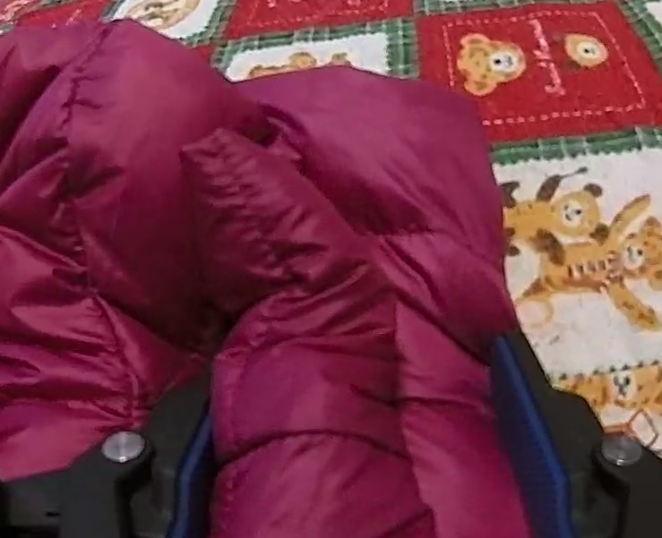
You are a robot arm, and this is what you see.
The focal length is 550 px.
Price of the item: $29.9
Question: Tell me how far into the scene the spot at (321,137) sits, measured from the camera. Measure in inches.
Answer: 4.7

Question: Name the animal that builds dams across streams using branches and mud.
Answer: The beaver

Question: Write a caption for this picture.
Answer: A robotic gripper straddles part of a magenta puffer garment on a bear-print fabric.

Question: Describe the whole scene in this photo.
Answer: A shiny magenta puffer garment lies bunched up on a fabric printed with cartoon bears. Two black gripper fingers with blue inner pads reach in from the bottom of the view, on either side of a sleeve-like section. The fabric underneath is divided into red and white panels with green borders.

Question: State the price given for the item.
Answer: The price given is $29.9.

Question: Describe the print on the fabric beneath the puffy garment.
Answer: It has cartoon bears on red and white panels edged with green plaid-like borders.

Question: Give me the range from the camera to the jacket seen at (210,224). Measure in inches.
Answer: 4.0

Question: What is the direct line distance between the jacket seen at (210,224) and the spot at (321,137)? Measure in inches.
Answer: 1.3

